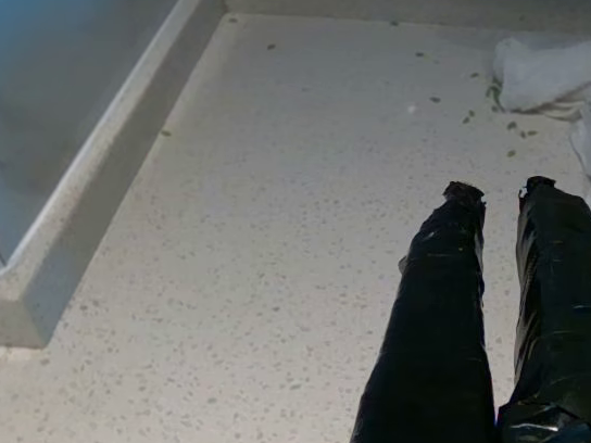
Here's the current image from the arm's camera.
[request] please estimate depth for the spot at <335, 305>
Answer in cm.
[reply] The spot at <335, 305> is at a depth of 40.3 centimetres.
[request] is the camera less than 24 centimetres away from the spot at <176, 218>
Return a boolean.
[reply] false
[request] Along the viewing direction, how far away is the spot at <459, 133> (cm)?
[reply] From the lens, the spot at <459, 133> is about 52.6 centimetres away.
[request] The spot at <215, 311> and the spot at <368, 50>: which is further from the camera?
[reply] Of the spot at <215, 311> and the spot at <368, 50>, the more remote from the camera is the spot at <368, 50>.
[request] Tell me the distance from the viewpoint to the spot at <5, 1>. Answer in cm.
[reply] The camera sees the spot at <5, 1> at a depth of 37.9 centimetres.
